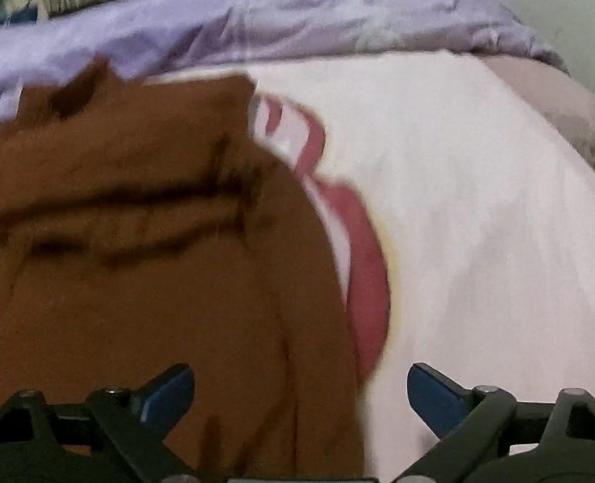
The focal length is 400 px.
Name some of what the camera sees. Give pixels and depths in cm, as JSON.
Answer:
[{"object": "bed", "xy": [243, 17], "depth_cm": 52.1}]

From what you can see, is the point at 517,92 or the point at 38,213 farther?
the point at 517,92

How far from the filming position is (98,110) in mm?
428

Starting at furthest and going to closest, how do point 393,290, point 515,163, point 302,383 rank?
point 515,163, point 393,290, point 302,383

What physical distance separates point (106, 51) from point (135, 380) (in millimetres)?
575

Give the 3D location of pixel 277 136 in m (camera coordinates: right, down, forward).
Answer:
(-0.019, -0.097, 0.364)

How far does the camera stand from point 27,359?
18.0 centimetres

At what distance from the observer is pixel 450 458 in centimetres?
6.1

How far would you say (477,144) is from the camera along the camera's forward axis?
335 millimetres

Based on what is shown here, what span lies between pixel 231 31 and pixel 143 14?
0.269 meters

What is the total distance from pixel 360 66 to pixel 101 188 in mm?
365

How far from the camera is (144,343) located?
0.180 meters

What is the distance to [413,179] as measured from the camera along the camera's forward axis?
0.296 m

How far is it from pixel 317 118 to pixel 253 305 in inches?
9.77

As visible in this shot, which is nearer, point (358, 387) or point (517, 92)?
point (358, 387)

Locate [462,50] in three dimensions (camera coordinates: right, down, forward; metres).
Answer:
(0.251, -0.301, 0.536)

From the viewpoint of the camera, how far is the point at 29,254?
0.248 m

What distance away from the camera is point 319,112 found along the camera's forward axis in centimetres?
39.3
